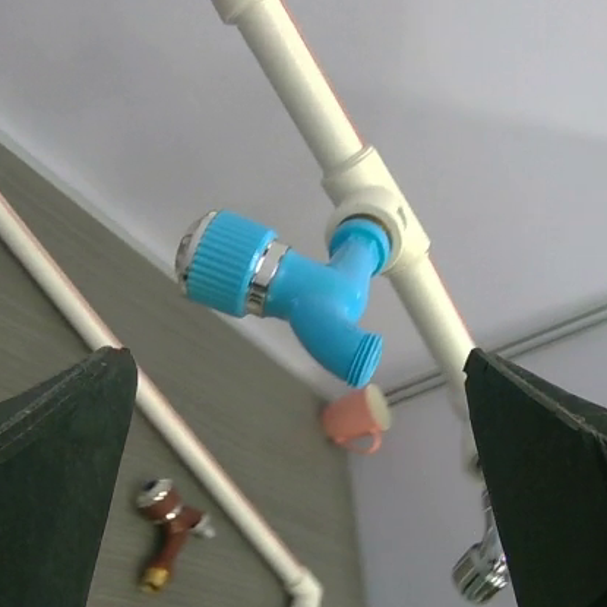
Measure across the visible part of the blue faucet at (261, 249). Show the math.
True size ~ 6.6 cm
Edges: (202, 218), (364, 305)
Size in the image = sqrt((364 - 202)**2 + (305 - 218)**2) = 184 px
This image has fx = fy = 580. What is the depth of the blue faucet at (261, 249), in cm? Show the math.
Distance = focal length * true size / size in the image = 580 * 6.6 / 184 = 20.8 cm
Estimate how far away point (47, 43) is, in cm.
58.8
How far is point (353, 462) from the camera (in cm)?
104.8
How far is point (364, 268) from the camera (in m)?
0.231
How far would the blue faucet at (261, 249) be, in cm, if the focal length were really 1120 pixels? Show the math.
Distance = focal length * true size / size in the image = 1120 * 6.6 / 184 = 40.2 cm
